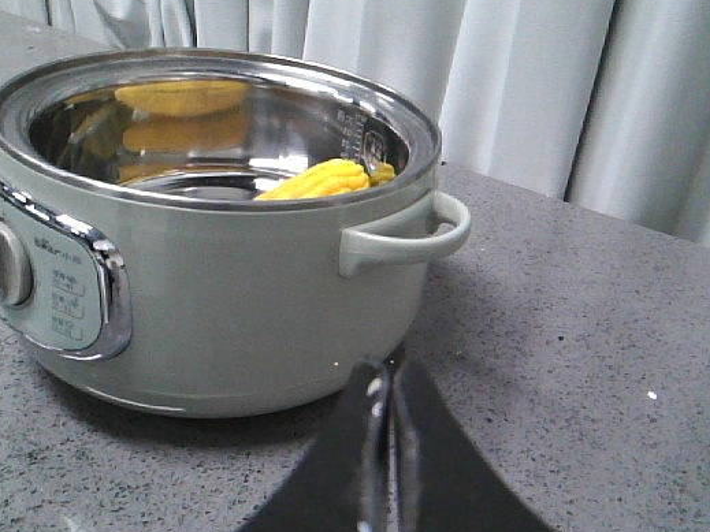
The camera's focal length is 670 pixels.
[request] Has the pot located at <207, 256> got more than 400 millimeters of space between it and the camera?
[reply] No
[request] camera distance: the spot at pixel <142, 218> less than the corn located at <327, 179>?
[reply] Yes
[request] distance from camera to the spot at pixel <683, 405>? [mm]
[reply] 409 millimeters
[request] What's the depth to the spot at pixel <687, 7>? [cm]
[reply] 53.2 centimeters
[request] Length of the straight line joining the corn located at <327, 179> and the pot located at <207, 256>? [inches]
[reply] 5.5 inches
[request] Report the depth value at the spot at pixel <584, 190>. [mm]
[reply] 652 millimeters
